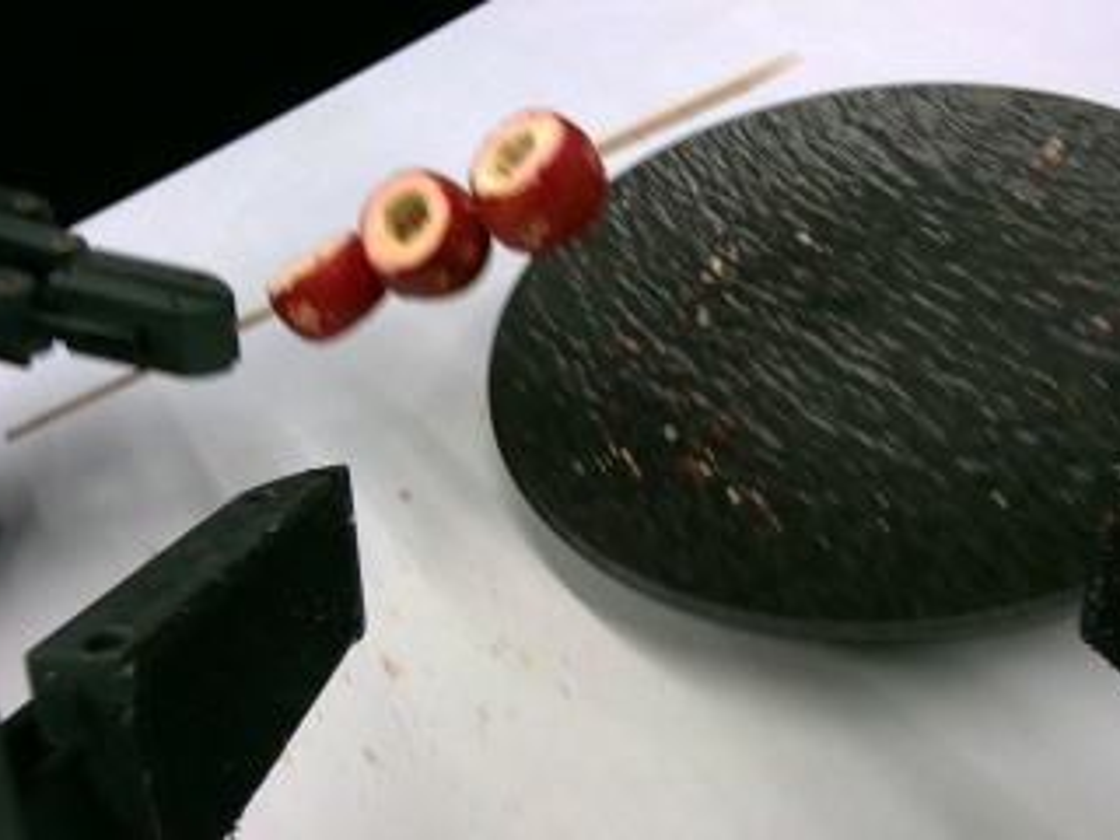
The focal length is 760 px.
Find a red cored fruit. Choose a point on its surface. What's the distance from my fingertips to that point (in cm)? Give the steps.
Where the fingertips would meet: pixel (709, 464), depth ≈ 11.2 cm
Red cored fruit: pixel (540, 183), depth ≈ 16.2 cm
Forward = object depth − fingertip depth = 16.2 − 11.2 = 5.0 cm
Right of the fingertips ≈ -3.2 cm
Down from the fingertips ≈ -5.7 cm
Total distance = √(forward² + right² + down²) = √(5.0² + (-3.2)² + (-5.7)²) = 8.2 cm
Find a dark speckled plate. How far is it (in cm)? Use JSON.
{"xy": [925, 299], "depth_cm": 21.5}
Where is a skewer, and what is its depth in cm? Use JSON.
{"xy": [684, 110], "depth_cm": 34.2}
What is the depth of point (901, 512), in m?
0.170
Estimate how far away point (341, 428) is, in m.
0.261
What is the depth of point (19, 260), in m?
0.191
